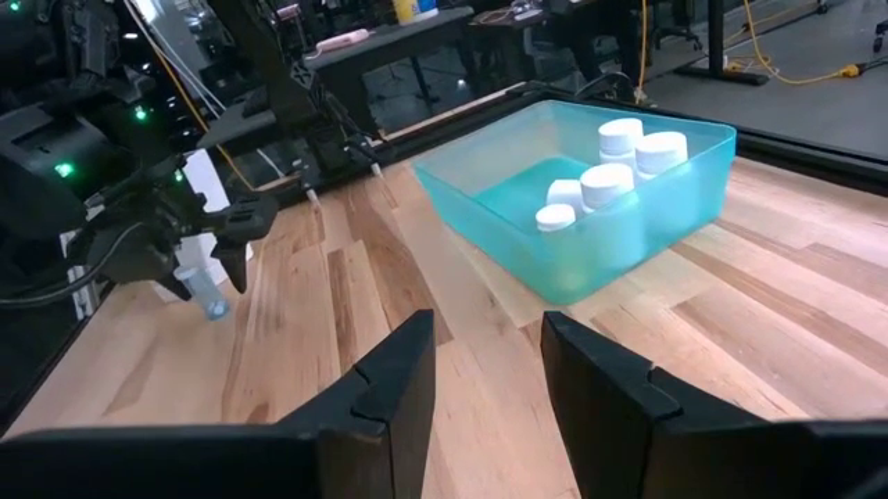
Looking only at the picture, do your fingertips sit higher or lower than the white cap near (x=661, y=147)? Lower.
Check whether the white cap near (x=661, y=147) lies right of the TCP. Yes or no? Yes.
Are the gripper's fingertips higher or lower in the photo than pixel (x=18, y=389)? Higher.
